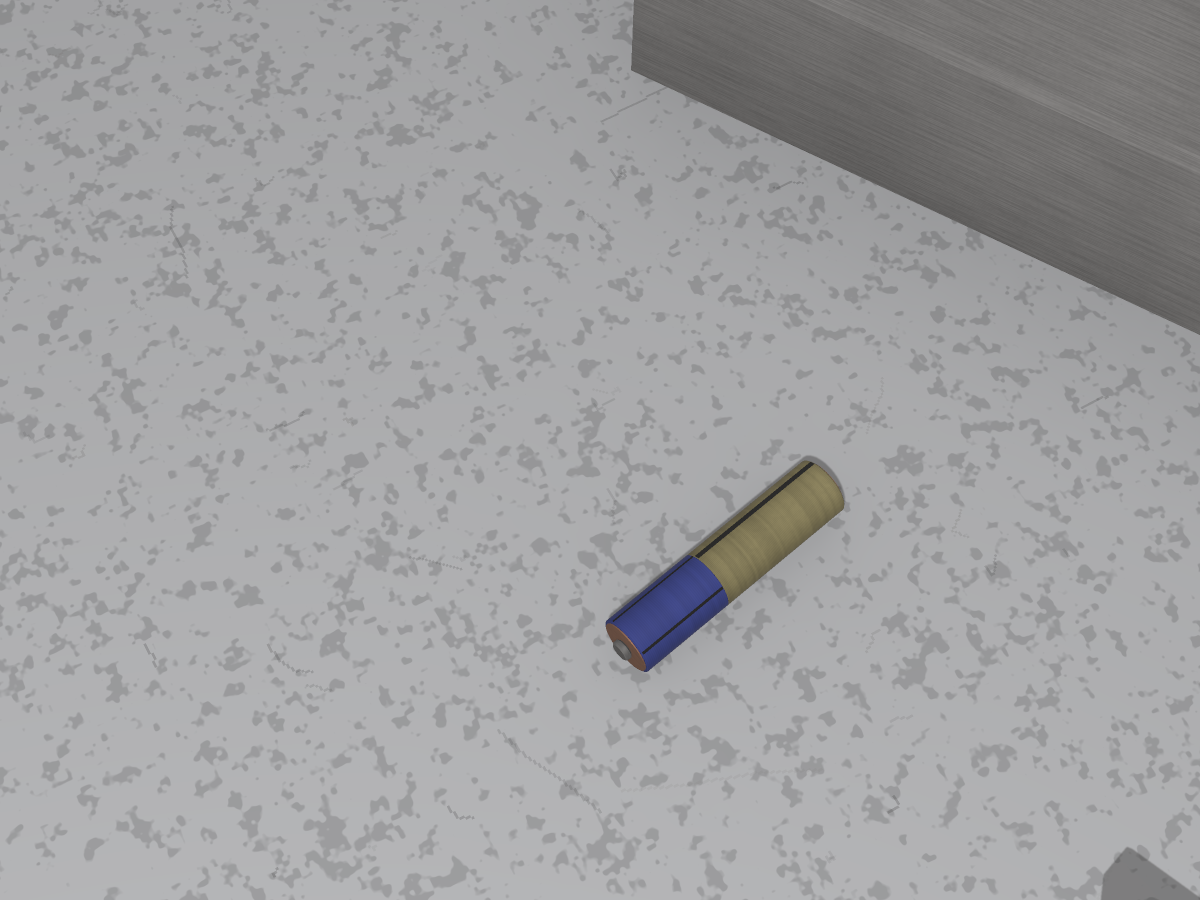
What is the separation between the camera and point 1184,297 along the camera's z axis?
34.2 cm

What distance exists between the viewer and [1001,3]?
37.6cm

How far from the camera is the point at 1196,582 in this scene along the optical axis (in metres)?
0.328

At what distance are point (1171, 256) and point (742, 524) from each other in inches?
3.44

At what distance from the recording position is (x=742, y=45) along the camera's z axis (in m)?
0.348

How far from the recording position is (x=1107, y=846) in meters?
0.308

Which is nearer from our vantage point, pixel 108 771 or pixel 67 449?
pixel 108 771

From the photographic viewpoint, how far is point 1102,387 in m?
0.344

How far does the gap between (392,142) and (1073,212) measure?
0.404 feet

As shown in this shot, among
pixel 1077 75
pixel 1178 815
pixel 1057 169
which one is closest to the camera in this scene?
pixel 1178 815

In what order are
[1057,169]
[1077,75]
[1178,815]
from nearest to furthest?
[1178,815]
[1057,169]
[1077,75]

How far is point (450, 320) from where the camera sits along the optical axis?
348 mm

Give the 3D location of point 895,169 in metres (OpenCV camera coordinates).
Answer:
(0.053, -0.050, 0.355)

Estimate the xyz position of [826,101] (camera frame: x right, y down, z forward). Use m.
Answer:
(0.040, -0.061, 0.349)

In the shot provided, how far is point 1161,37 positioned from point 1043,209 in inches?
2.20

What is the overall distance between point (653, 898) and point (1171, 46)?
0.619 feet

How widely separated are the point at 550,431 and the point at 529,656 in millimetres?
41

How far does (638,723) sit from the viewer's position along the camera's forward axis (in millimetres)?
316

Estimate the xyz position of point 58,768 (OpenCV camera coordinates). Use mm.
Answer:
(-85, 50, 312)

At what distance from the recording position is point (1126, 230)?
0.335 meters
